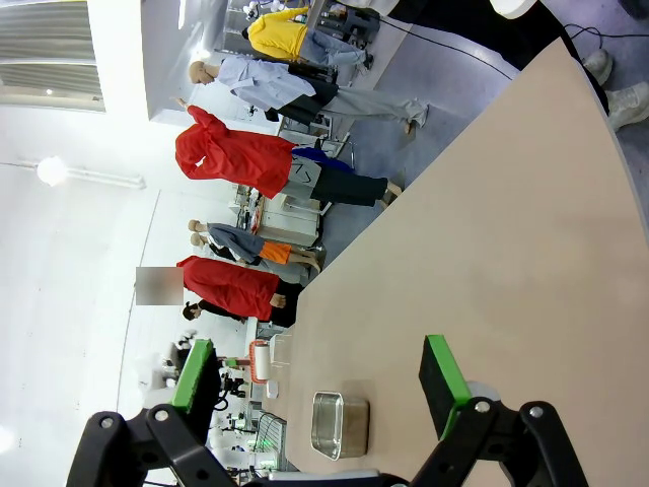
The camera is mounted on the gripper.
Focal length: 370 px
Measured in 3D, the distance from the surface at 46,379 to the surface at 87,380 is 0.67 meters.
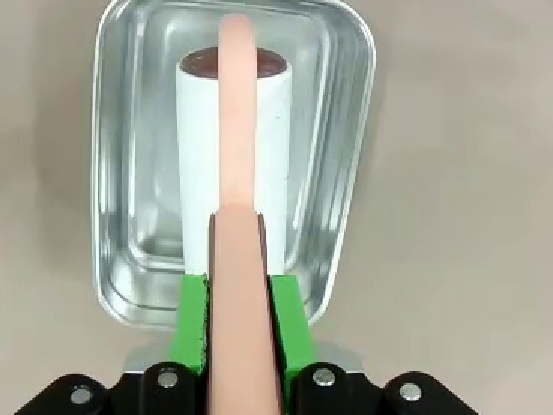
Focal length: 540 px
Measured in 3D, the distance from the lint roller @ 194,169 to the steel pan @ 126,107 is 0.12 meters.
